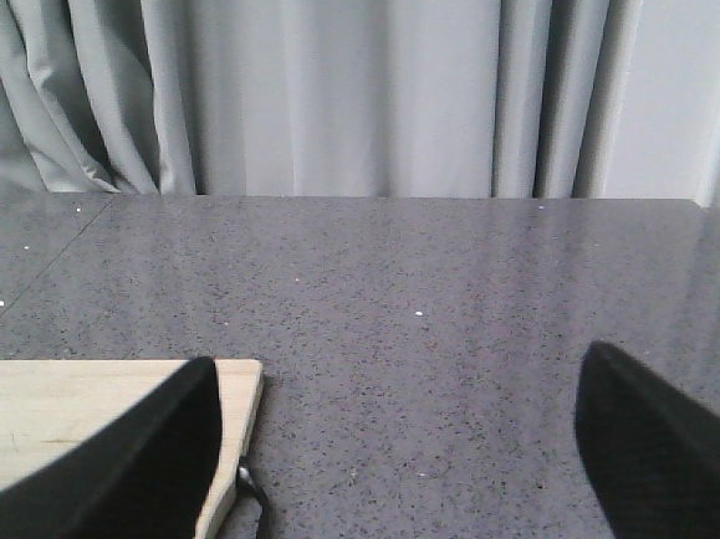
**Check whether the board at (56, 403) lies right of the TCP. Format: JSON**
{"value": false}

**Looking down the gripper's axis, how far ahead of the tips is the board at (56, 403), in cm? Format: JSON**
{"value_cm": 21.4}

